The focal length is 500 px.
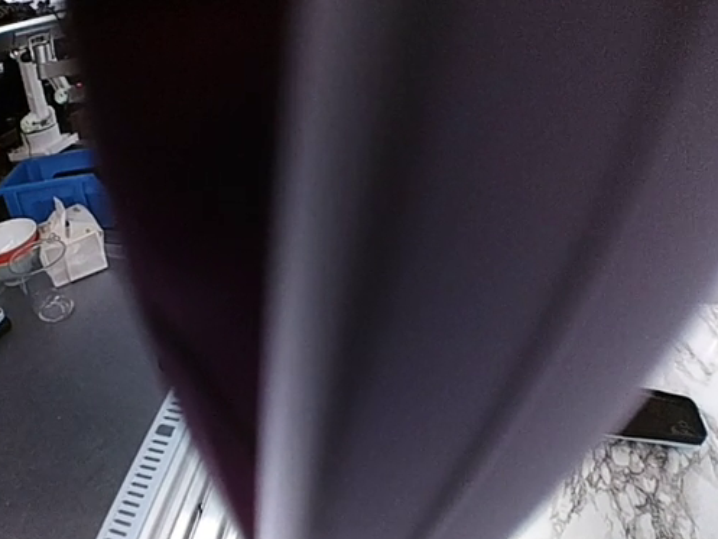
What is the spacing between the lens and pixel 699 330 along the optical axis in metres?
0.622

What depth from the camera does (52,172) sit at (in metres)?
0.839

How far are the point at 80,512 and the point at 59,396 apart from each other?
164 mm

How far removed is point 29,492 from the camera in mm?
387

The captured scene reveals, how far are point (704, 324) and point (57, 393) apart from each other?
2.925ft

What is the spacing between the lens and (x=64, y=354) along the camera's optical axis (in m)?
0.552

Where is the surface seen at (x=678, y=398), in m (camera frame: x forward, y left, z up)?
(0.495, -0.379, -0.153)

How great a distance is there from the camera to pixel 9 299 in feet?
2.068

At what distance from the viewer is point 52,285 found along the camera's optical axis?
656 mm

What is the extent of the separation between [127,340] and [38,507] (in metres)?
0.254

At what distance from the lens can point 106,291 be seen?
0.667 meters

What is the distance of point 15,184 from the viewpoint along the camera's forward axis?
773mm

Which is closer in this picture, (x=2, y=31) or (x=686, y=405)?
(x=686, y=405)

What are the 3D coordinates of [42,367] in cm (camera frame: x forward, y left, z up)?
(53.0, 39.5, -12.6)

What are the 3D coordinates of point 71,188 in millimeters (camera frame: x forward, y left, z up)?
(749, 492, 137)

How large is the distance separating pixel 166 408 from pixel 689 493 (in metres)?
0.569

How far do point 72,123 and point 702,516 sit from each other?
151.5 centimetres

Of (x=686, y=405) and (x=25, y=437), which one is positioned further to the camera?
(x=686, y=405)

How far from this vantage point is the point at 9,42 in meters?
0.637

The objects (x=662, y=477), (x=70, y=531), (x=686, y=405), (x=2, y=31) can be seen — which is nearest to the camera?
(x=70, y=531)

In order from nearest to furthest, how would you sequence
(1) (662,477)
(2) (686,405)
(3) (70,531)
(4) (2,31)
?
(3) (70,531) → (1) (662,477) → (2) (686,405) → (4) (2,31)

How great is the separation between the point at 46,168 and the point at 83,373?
0.523 m

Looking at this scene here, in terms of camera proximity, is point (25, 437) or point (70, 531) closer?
point (70, 531)
